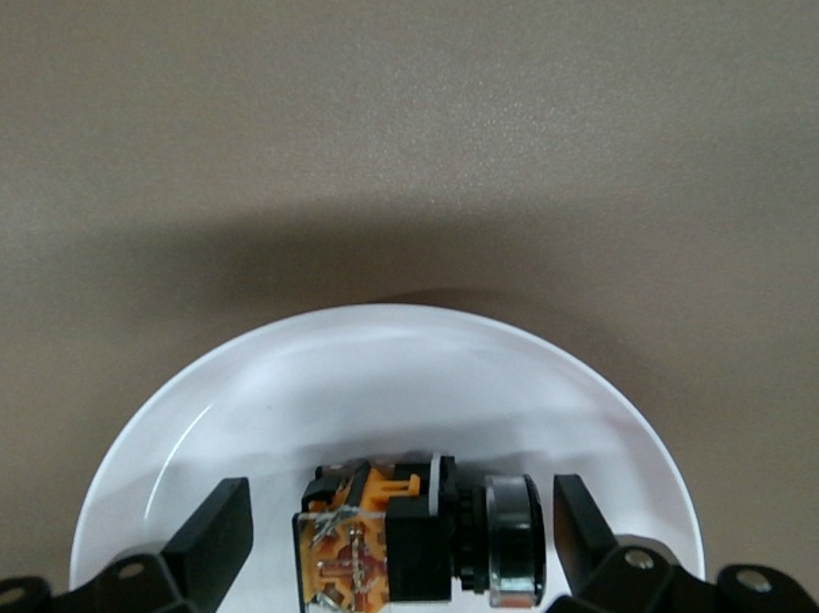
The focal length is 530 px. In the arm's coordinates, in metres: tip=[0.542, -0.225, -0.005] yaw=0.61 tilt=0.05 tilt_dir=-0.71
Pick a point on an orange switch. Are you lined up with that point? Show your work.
Orange switch: pixel (406, 537)
Spot straight below the gripper: (401, 486)
Error right in the picture ≈ 0.003 m
Error up in the picture ≈ 0.000 m
Picture right, in the arm's axes = (cos(yaw), sin(yaw)) = (cos(0.61), sin(0.61)) = (0.820, 0.573)
Picture up, in the arm's axes = (-sin(yaw), cos(yaw)) = (-0.573, 0.820)
Move = error right · picture right + error up · picture up = 0.003 · (0.820, 0.573) + 0.000 · (-0.573, 0.820) = (0.002, 0.002) m
New position = tip + move = (0.542, -0.225) + (0.002, 0.002) = (0.544, -0.223) m
Length of the move = √(0.002² + 0.002²) = 0.003 m
Lined up (within 0.02 m)? 0.003 < 0.02, so yes
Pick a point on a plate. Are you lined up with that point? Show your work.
Plate: pixel (406, 375)
Spot straight below the gripper: (401, 486)
Error right in the picture ≈ 0.003 m
Error up in the picture ≈ 0.037 m
Picture right, in the arm's axes = (cos(yaw), sin(yaw)) = (cos(0.61), sin(0.61)) = (0.820, 0.573)
Picture up, in the arm's axes = (-sin(yaw), cos(yaw)) = (-0.573, 0.820)
Move = error right · picture right + error up · picture up = 0.003 · (0.820, 0.573) + 0.037 · (-0.573, 0.820) = (-0.019, 0.032) m
New position = tip + move = (0.542, -0.225) + (-0.019, 0.032) = (0.523, -0.193) m
Length of the move = √((-0.019)² + 0.032²) = 0.037 m
Lined up (within 0.02 m)? 0.037 ≥ 0.02, so no
